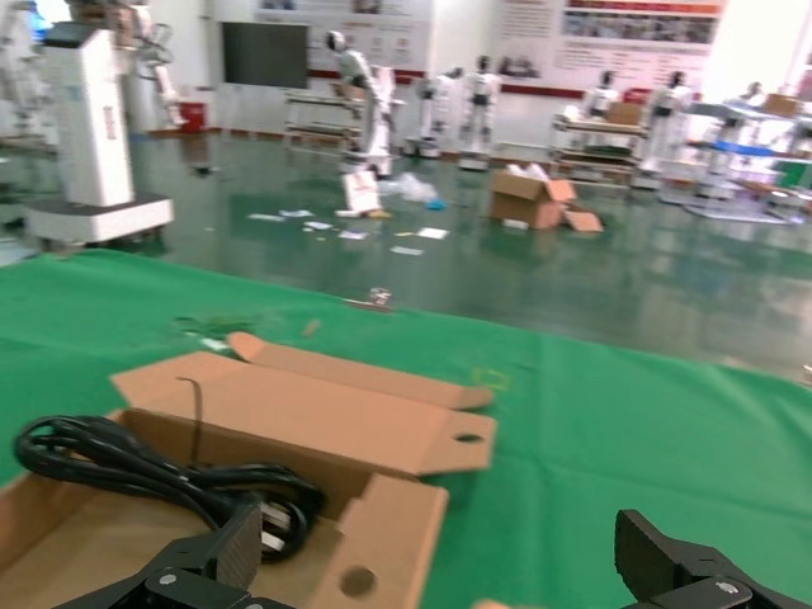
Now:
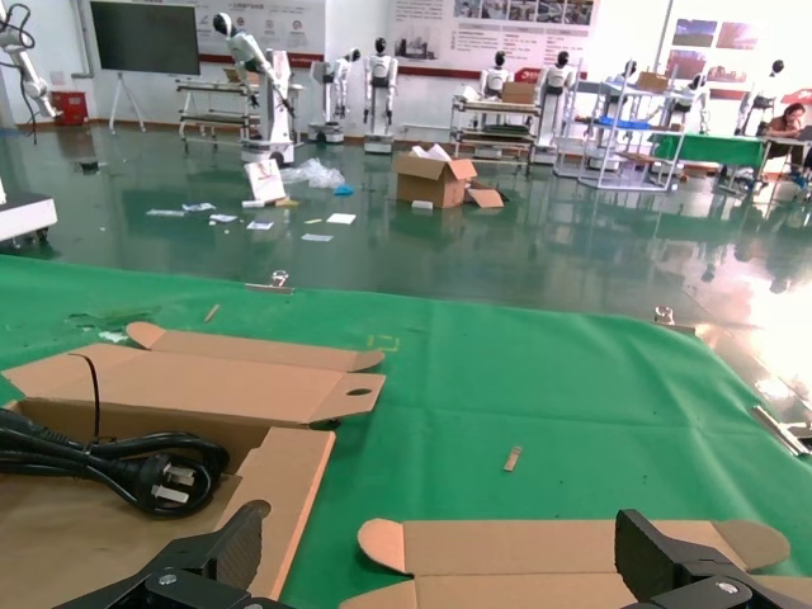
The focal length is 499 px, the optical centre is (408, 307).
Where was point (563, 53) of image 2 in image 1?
[678, 73]
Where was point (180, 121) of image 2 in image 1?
[286, 131]
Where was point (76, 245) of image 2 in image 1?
[185, 243]
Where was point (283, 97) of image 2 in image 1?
[384, 111]
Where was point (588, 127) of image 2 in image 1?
[698, 151]
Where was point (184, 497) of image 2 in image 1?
[278, 544]
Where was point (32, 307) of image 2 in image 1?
[143, 307]
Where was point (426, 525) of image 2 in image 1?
out of view
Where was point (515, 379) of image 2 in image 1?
[642, 439]
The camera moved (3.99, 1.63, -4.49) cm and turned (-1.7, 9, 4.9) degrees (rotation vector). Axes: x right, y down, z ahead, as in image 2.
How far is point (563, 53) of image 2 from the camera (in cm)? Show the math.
Same point in image 1: (678, 73)
Lens distortion: small
Corrected for the turn = (678, 73) rotated by (1.7, -9, -4.9) degrees = (567, 53)
Parallax in x = 567 − 563 = 4 px, too small to triangulate
Depth by eye ≈ 516.4 cm
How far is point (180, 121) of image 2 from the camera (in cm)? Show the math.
Same point in image 1: (286, 131)
Lens distortion: small
Corrected for the turn = (286, 131) rotated by (1.7, -9, -4.9) degrees = (180, 119)
Parallax in y = 119 − 121 = -2 px, too small to triangulate
Depth by eye ≈ 569.0 cm
